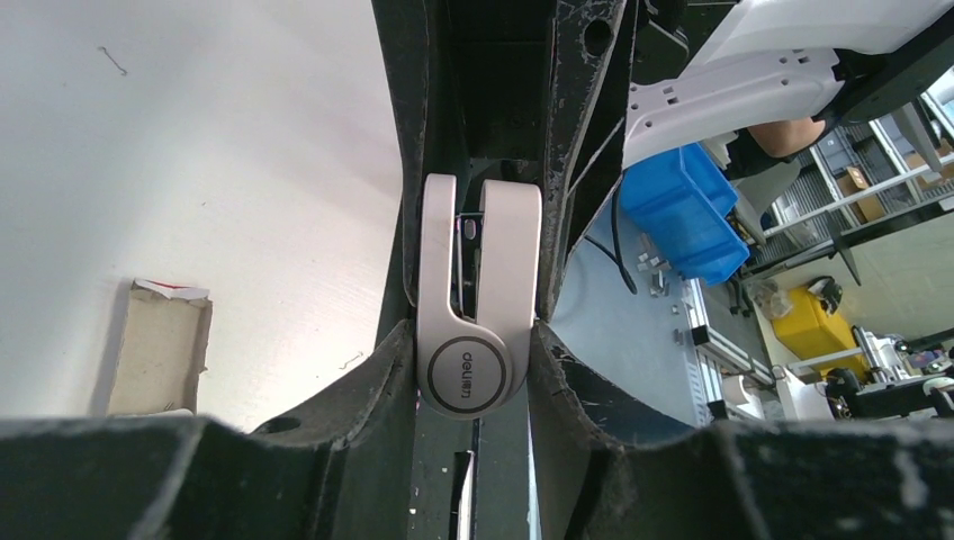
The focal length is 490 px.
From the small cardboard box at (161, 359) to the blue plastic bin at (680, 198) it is 67.5 cm.
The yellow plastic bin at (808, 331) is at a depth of 398.3 cm.
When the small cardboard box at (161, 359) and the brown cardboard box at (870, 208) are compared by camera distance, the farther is the brown cardboard box.
